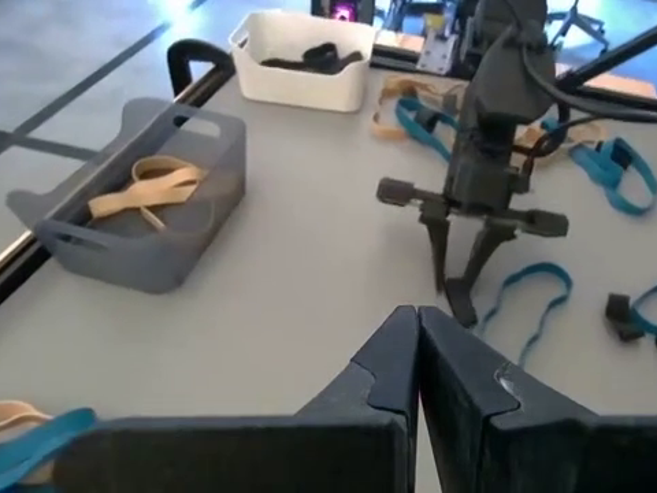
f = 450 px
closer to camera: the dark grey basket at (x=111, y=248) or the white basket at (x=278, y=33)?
The dark grey basket.
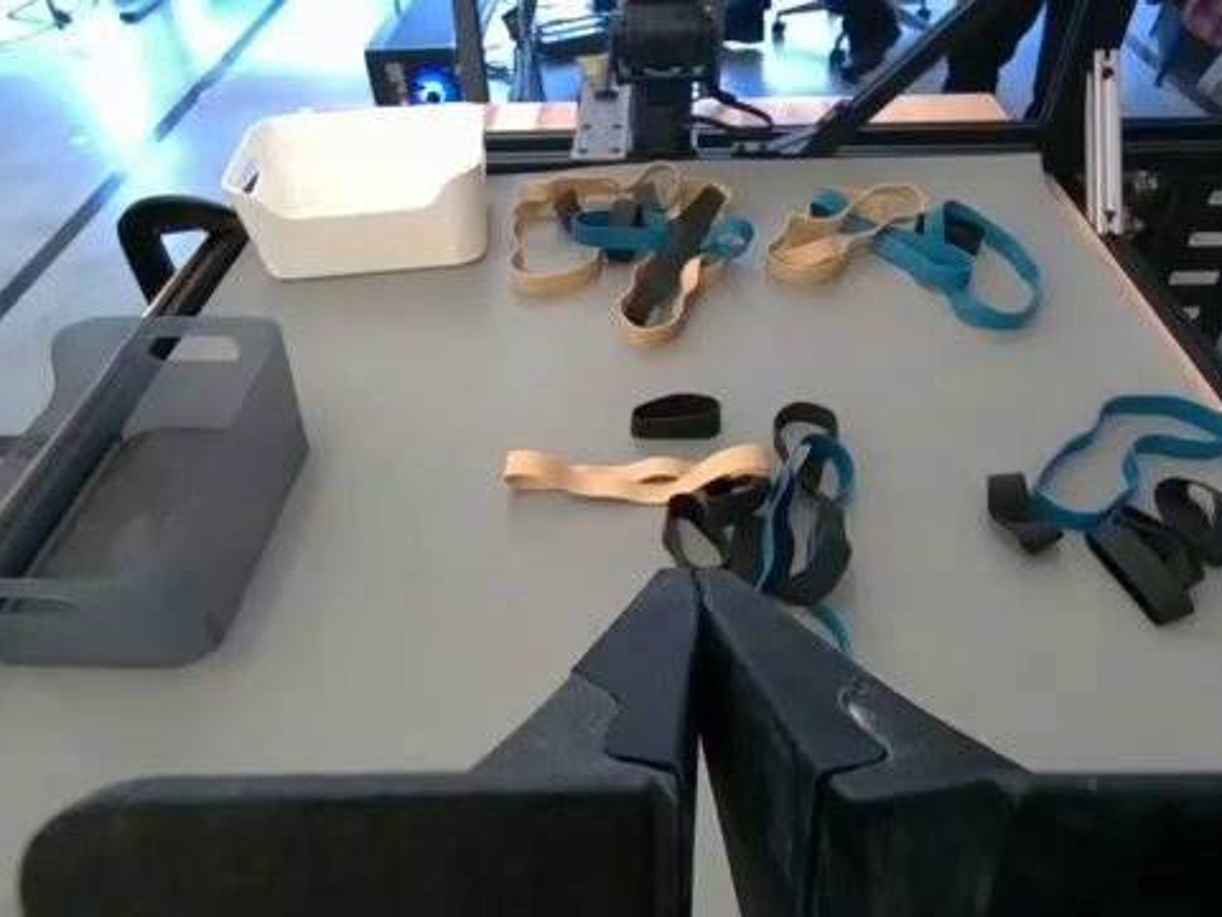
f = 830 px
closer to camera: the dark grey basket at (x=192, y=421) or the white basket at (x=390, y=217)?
The dark grey basket.
